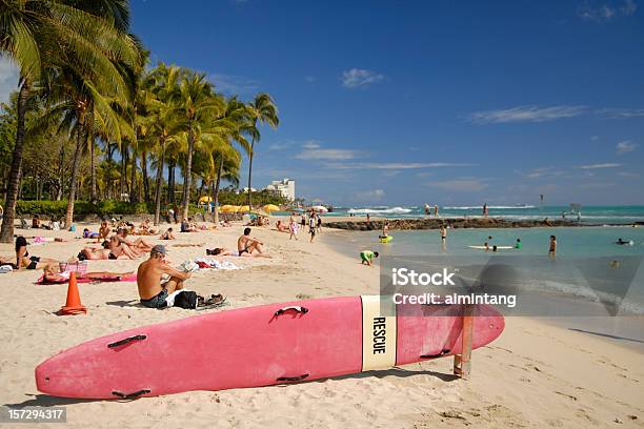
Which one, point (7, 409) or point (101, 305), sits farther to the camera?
point (101, 305)

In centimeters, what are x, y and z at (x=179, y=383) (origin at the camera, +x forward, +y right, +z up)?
(356, -122, -144)

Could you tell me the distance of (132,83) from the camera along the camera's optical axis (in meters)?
18.3

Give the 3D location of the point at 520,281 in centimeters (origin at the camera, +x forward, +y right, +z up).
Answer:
(1182, 561, -189)

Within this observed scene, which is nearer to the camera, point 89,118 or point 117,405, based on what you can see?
point 117,405

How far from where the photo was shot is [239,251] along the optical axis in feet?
40.6

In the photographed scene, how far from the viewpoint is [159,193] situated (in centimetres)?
2309

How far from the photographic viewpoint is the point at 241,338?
12.3ft

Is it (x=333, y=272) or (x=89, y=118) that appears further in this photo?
(x=89, y=118)

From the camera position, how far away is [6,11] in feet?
33.9

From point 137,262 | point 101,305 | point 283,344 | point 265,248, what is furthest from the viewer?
point 265,248

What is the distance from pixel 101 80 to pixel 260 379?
13.4 m

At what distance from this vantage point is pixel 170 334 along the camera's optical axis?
3553 millimetres

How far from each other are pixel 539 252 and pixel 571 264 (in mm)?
4528

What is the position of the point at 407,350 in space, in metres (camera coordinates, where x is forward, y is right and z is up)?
(4.09, 0.84, -1.34)

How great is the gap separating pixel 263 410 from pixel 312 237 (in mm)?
20596

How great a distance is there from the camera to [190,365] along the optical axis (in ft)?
11.8

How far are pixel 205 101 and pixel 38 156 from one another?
18193mm

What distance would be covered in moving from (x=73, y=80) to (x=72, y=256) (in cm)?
682

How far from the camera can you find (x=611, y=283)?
11.6 metres

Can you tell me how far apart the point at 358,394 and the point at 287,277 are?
603 centimetres

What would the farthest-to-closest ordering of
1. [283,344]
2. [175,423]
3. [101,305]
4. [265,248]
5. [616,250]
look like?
1. [616,250]
2. [265,248]
3. [101,305]
4. [283,344]
5. [175,423]

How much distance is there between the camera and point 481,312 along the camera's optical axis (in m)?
4.33
